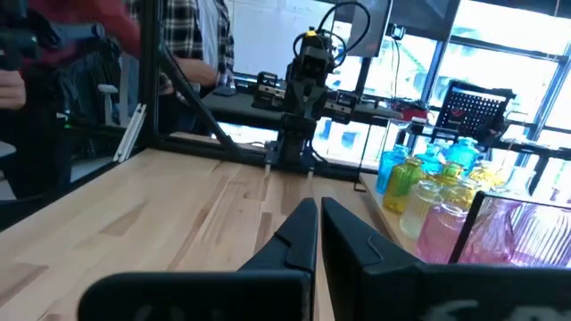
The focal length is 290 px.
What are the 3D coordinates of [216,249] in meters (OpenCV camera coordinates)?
(-0.104, 0.124, 0.403)

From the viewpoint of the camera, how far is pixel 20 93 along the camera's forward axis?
410mm

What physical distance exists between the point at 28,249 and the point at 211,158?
42.2 centimetres

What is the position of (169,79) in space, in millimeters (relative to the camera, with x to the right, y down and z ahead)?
(-295, -196, 697)

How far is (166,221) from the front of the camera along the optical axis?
445 mm

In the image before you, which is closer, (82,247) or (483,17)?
(82,247)

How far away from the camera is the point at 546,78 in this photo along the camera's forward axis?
3137mm

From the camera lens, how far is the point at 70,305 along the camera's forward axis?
0.28m

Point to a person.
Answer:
(201,45)

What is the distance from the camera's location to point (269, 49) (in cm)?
280.9

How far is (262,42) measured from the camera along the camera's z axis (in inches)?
110.01

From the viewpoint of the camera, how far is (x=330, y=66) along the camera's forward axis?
1.723 feet

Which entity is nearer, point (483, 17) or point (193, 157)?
point (193, 157)

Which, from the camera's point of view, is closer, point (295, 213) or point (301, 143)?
point (295, 213)

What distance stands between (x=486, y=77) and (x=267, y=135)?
3182 mm

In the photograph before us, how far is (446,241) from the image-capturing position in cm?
34.8

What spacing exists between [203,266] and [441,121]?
7.770 ft

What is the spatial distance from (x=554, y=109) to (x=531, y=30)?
923 millimetres
